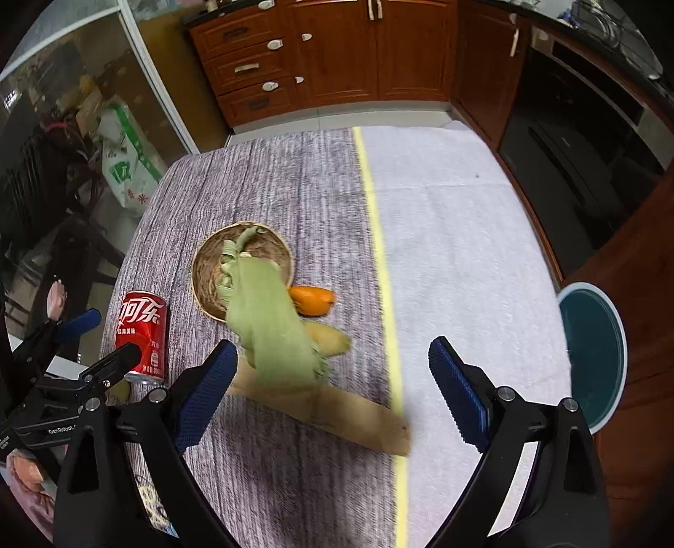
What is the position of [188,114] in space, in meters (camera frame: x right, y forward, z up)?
(-0.641, 0.864, 0.698)

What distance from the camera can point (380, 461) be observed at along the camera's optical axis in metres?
0.175

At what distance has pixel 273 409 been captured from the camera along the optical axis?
20.6cm

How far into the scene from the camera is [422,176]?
31.1 cm

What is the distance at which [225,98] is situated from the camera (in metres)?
1.043

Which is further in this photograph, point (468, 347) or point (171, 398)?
point (468, 347)

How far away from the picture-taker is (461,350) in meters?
0.211

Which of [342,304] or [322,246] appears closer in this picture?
[342,304]

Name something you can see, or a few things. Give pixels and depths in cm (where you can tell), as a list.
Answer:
- dark oven (577, 139)
- orange peel (314, 300): 22.3 cm
- woven basket (207, 270): 24.6 cm
- teal trash bin (592, 358)

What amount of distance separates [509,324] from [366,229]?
0.186 metres

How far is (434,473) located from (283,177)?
0.383 m

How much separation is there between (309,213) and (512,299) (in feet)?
0.817

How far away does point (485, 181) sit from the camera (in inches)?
11.74

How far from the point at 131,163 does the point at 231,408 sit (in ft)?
3.372

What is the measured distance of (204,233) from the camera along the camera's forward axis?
31.2 centimetres

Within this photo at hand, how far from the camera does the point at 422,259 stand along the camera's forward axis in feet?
0.846

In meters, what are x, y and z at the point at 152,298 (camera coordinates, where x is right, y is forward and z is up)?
(-0.196, 0.230, -0.029)

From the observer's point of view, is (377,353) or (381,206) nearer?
(377,353)
